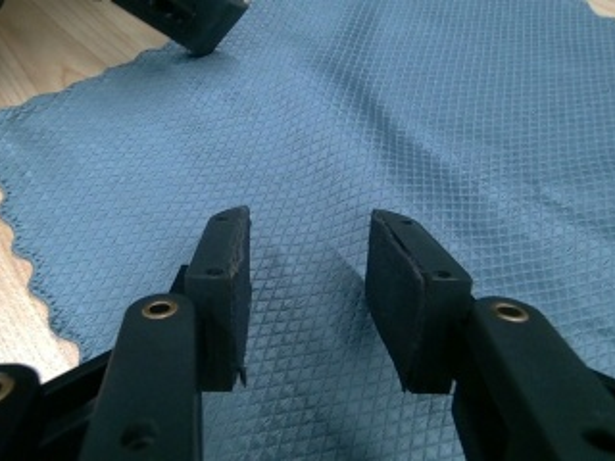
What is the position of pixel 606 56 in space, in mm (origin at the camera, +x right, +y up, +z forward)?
(121, 71, 178)

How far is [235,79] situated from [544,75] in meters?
0.12

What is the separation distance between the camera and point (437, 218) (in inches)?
5.05

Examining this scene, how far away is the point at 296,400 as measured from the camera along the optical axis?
9.8 cm

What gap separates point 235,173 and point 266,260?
1.24 inches

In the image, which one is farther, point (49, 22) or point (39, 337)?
point (49, 22)

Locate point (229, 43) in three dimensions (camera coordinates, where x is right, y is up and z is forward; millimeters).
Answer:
(-31, 73, 161)

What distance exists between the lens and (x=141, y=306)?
6.6 centimetres

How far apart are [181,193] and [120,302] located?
37 mm

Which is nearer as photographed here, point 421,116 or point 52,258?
point 52,258

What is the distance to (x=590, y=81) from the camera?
16.9cm

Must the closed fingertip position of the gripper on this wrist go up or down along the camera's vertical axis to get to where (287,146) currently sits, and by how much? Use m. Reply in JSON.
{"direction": "up", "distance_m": 0.034}

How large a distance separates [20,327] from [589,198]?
169 millimetres

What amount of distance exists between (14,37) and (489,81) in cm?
18.2

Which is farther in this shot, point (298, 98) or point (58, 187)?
point (298, 98)

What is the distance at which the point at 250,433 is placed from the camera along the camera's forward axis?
0.305 ft

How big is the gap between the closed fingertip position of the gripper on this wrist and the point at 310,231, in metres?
0.01

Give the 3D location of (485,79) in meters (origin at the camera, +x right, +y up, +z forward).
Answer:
(0.067, 0.057, 0.164)

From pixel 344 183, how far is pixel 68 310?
8.5 cm

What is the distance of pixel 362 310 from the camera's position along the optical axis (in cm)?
11.1

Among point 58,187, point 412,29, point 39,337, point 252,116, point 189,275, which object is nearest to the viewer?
point 189,275

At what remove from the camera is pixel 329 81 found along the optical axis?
15.5cm

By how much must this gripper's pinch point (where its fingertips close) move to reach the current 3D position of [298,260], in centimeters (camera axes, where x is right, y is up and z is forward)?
(-0.3, -0.2, 0.3)

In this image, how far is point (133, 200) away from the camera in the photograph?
0.12 metres

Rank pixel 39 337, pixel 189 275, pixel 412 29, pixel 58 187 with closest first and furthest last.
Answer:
1. pixel 189 275
2. pixel 39 337
3. pixel 58 187
4. pixel 412 29

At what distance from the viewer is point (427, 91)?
0.16m

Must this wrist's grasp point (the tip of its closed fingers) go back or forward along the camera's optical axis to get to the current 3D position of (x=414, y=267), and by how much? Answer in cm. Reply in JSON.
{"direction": "back", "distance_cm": 3.9}
